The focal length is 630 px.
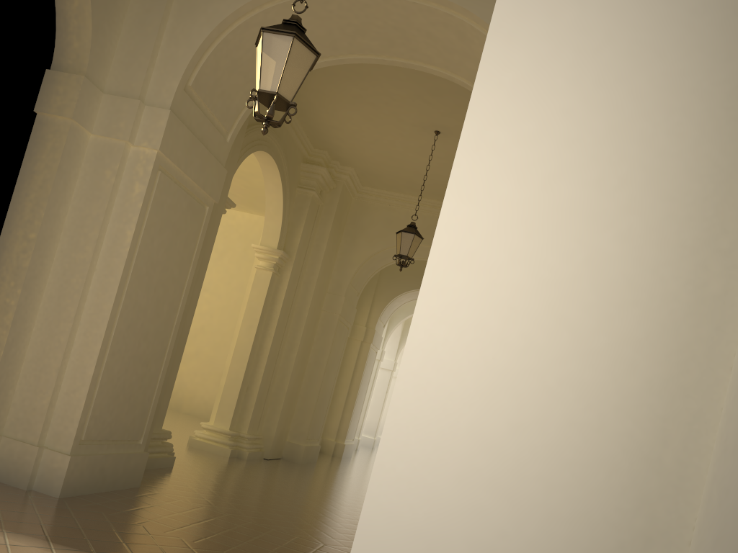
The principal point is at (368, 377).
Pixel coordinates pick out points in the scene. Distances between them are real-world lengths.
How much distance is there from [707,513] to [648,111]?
707 millimetres

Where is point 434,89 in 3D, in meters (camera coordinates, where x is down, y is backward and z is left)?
(-4.40, -9.65, -1.01)

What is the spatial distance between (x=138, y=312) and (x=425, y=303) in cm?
614

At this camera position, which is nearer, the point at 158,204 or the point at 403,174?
the point at 158,204

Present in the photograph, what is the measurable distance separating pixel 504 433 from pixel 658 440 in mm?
256

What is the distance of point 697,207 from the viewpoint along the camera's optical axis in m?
1.10

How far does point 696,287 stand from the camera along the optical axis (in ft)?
3.57

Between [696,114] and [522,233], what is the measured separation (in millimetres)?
365

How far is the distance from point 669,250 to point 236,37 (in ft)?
22.2

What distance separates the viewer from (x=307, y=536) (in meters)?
7.30

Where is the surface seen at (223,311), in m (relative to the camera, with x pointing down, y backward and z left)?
(-2.08, -20.01, 4.60)

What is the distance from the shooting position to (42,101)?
20.0ft

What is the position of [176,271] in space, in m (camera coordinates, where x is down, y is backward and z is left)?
(-1.22, -7.28, 2.21)

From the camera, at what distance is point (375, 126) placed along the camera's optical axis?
11.4 m

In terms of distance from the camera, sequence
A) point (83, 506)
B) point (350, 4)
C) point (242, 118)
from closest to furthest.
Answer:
point (83, 506) → point (350, 4) → point (242, 118)

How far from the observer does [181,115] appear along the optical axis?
6602mm

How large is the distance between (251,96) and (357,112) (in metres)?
7.29

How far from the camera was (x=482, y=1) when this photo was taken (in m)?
5.92

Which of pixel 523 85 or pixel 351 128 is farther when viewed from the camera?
pixel 351 128

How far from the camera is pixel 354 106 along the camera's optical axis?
10.9 m

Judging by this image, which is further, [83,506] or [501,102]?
[83,506]

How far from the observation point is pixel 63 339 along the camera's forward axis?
245 inches

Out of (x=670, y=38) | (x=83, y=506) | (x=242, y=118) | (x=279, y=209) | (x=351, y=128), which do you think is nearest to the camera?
(x=670, y=38)
